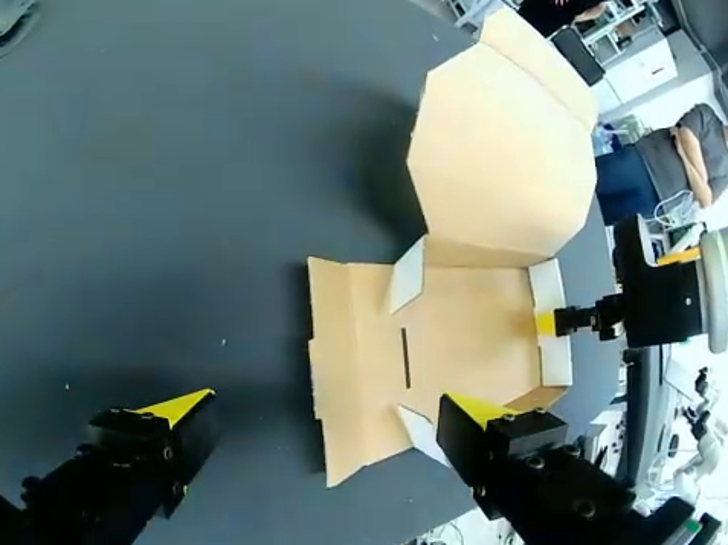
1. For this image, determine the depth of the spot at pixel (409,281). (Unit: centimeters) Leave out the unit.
21.0
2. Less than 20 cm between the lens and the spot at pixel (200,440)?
yep
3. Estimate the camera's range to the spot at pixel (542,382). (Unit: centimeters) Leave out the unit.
30.7
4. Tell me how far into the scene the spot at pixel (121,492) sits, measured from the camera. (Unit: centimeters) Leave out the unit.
4.1
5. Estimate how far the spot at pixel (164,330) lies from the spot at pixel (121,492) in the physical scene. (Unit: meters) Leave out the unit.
0.122
